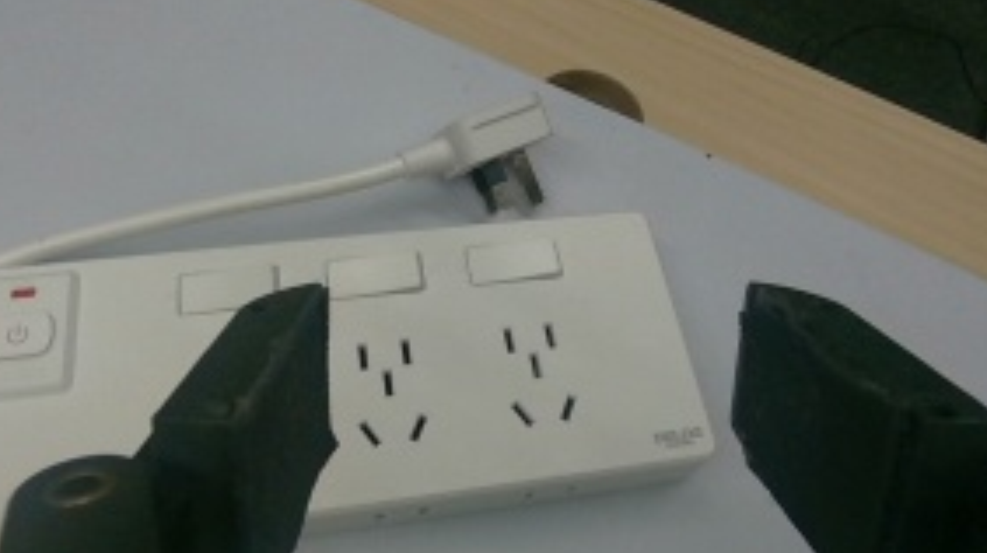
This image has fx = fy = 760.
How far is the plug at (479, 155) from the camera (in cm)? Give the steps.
True size ≈ 3.3 cm
Edges: (467, 117), (497, 206)
Apparent size = √((497 - 467)² + (206 - 117)²) = 94 px
Depth = focal length × true size / apparent size = 760 × 3.3 / 94 = 26.7 cm
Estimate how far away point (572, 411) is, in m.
0.22
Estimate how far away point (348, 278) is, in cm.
23.4
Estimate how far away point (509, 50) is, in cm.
35.1
